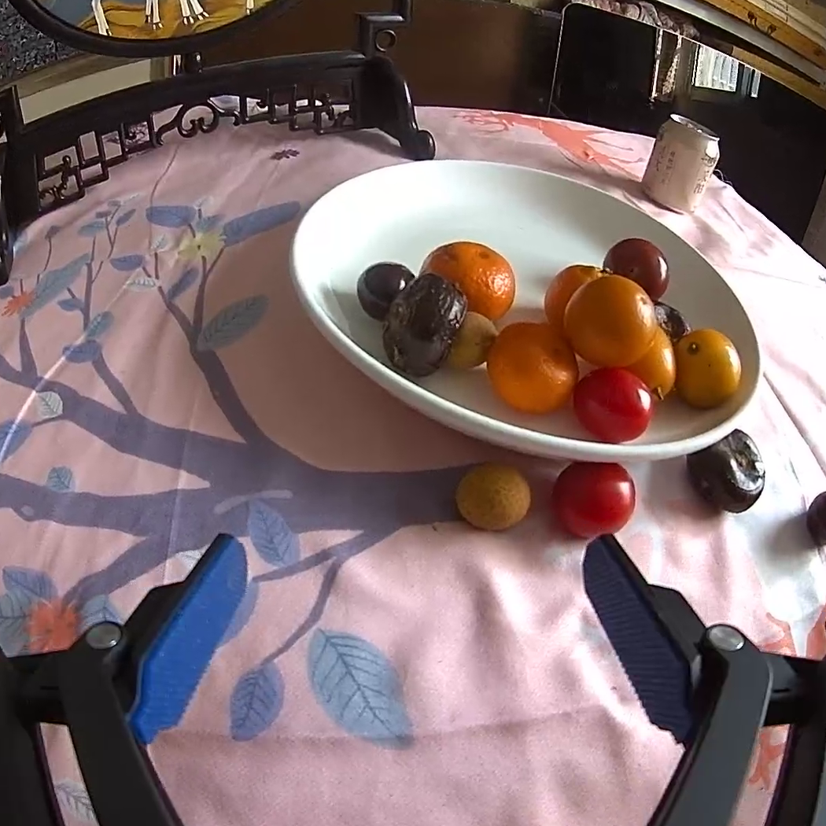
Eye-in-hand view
Question: Compare the true physical dimensions of the small orange fruit seen at (x=532, y=366) and the small yellow-brown fruit seen at (x=493, y=495). Which is smaller? Return JSON.
Answer: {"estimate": "small yellow-brown fruit"}

Question: The red tomato seen at (x=594, y=495) is the destination. Which way should the dark passion fruit seen at (x=428, y=313) be pushed: left or right? Return JSON.
Answer: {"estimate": "right"}

Question: When the small orange fruit seen at (x=532, y=366) is moved to the red tomato seen at (x=594, y=495), is the motion up or down in the image? Return JSON.
Answer: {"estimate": "down"}

Question: Using the wrist camera's axes, express the position of the small orange fruit seen at (x=532, y=366) relative to the small yellow-brown fruit seen at (x=493, y=495) as left/right, up/down and forward/back distances. (Unit: centimeters) Use signs: + is left and down and forward. Return JSON.
Answer: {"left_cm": -1.8, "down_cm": -4.5, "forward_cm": 1.7}

